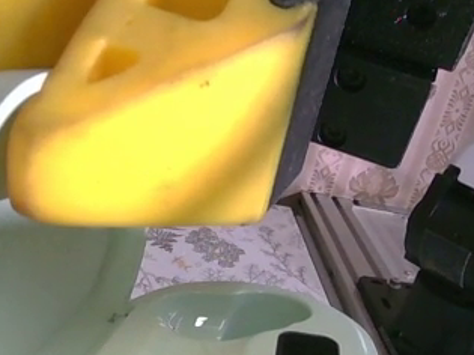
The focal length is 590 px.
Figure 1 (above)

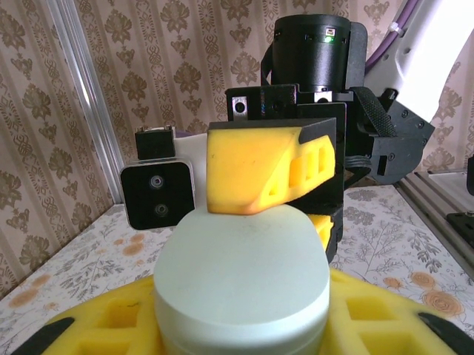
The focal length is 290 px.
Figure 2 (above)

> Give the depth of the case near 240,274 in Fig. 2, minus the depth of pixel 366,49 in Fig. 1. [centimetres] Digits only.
-6.9
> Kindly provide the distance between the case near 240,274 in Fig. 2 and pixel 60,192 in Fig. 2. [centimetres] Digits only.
69.5
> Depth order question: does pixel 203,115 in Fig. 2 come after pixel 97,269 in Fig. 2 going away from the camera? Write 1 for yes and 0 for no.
1
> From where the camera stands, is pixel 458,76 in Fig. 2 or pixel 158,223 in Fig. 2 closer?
pixel 158,223 in Fig. 2
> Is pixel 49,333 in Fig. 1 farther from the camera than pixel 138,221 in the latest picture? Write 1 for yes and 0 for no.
0
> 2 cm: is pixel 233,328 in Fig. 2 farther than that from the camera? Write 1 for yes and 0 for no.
1
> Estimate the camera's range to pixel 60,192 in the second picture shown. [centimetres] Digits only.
63.1
